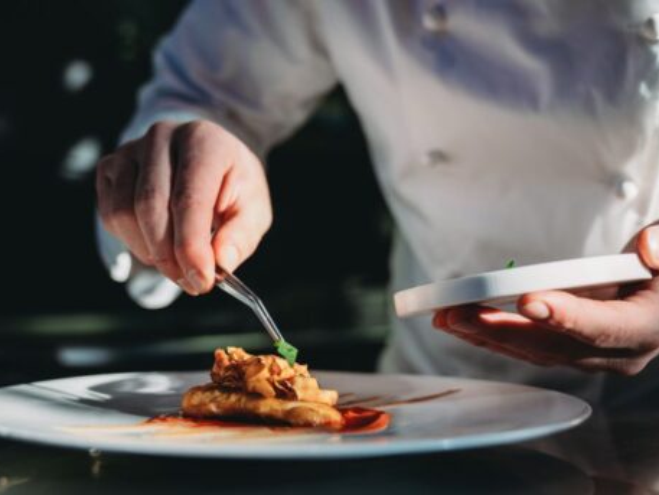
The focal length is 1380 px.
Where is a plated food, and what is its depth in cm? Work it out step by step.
Pixel: (271, 394)
Opposite edges: (188, 390), (387, 416)
Apparent size = sqrt((387 - 188)**2 + (416 - 390)**2) = 201 px
True size ~ 10.3 cm
Depth = focal length * true size / apparent size = 1380 * 10.3 / 201 = 70.7 cm
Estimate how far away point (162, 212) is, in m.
0.79
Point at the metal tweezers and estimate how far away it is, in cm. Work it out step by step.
Pixel: (247, 300)
Opposite edges: (217, 267), (284, 339)
Apparent size = sqrt((284 - 217)**2 + (339 - 267)**2) = 98 px
True size ~ 5.7 cm
Depth = focal length * true size / apparent size = 1380 * 5.7 / 98 = 80.3 cm
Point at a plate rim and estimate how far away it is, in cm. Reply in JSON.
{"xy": [276, 448], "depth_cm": 56.6}
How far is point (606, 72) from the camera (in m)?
0.90
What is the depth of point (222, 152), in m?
0.83
